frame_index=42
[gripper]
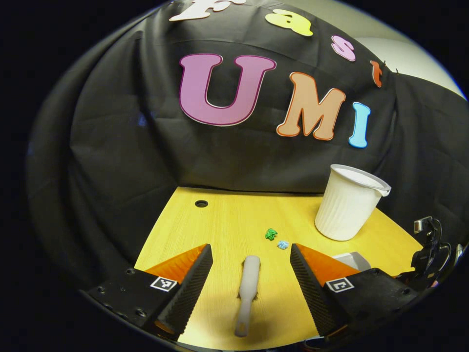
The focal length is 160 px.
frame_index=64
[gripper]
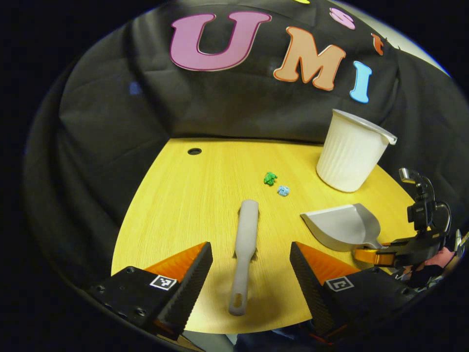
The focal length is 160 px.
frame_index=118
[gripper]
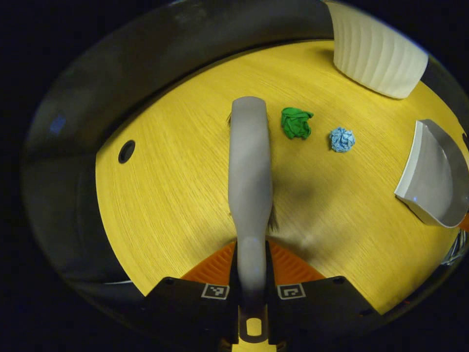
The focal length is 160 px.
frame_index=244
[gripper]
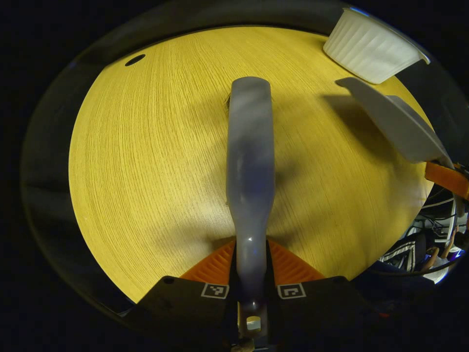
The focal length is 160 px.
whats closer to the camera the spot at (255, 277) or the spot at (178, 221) The spot at (255, 277).
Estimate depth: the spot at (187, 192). Roughly 143 millimetres.
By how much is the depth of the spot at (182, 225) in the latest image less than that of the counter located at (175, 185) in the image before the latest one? 31 millimetres.
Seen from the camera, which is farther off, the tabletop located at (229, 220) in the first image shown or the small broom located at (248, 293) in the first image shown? The tabletop.
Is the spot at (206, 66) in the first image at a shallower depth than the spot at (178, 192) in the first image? Yes.
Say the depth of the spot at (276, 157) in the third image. Roughly 159 millimetres.
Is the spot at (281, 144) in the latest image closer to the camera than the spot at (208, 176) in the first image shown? Yes.
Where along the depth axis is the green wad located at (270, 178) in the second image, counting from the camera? Roughly 412 millimetres.
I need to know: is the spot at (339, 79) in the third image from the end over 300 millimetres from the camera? Yes.
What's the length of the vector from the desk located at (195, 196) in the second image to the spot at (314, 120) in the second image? Roughly 548 millimetres.
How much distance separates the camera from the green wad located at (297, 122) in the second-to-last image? Roughly 152 millimetres.
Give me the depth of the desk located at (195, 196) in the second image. Roughly 368 millimetres.
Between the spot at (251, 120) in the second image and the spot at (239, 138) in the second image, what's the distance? Roughly 111 millimetres.
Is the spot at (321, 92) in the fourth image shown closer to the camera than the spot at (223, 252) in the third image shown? No.
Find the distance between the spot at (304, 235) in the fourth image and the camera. Roughly 139 millimetres.
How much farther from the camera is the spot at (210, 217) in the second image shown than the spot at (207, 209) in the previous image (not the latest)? 163 millimetres.
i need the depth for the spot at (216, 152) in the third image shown Roughly 172 millimetres.
